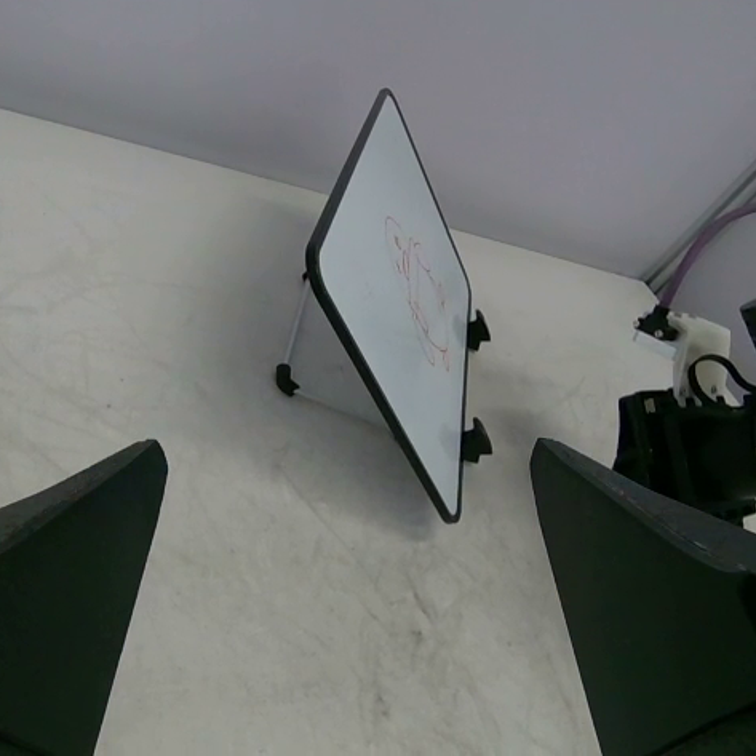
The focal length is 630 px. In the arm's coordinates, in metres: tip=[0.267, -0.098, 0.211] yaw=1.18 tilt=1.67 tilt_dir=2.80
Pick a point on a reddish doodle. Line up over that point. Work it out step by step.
Reddish doodle: at (422, 293)
Going straight down, the gripper lands at: (168, 712)
Gap right in the image ≈ 0.110 m
Gap up in the image ≈ 0.279 m
Image right, in the arm's axes = (cos(yaw), sin(yaw)) = (cos(1.18), sin(1.18)) = (0.381, 0.925)
Image up, in the arm's axes = (-sin(yaw), cos(yaw)) = (-0.925, 0.381)
Move = gap right * image right + gap up * image up = 0.110 * (0.381, 0.925) + 0.279 * (-0.925, 0.381) = (-0.216, 0.208) m
New position = tip + move = (0.267, -0.098) + (-0.216, 0.208) = (0.051, 0.110) m
Length of the move = sqrt((-0.216)^2 + 0.208^2) = 0.300 m
Already lined up (within 0.02 m)? 0.300 >= 0.02, so no
